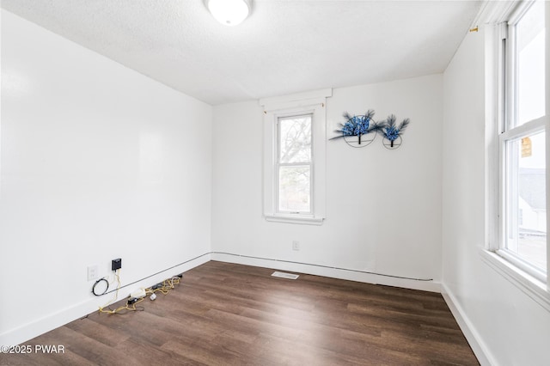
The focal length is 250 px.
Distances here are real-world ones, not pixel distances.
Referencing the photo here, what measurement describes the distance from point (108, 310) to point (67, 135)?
168 centimetres

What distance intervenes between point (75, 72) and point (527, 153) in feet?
11.2

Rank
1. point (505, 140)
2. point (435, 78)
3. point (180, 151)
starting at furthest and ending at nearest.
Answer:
1. point (180, 151)
2. point (435, 78)
3. point (505, 140)

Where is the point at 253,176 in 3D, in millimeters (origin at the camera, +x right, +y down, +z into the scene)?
(-319, -98, 3736)

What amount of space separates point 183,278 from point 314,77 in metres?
3.01

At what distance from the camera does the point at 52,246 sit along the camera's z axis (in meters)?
2.08

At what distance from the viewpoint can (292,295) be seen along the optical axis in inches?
107

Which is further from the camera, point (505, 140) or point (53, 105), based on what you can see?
point (53, 105)

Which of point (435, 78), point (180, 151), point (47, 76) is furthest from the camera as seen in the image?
point (180, 151)

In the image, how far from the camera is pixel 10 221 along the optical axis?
6.04 ft

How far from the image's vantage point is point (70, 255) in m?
2.20

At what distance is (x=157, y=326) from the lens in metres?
2.11

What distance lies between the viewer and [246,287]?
2.92 meters

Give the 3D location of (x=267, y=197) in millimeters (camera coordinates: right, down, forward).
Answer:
(-107, 208, 3623)

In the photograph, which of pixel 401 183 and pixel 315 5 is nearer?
pixel 315 5

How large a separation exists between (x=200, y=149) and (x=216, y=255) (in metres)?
1.69

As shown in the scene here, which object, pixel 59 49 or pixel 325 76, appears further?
pixel 325 76

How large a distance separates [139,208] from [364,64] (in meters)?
2.95

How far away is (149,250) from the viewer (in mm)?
2973

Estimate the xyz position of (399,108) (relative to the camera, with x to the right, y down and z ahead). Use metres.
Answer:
(1.49, -0.89, 2.96)

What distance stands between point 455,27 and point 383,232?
2.13m

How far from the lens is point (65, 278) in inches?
85.1

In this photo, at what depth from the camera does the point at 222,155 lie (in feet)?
12.9
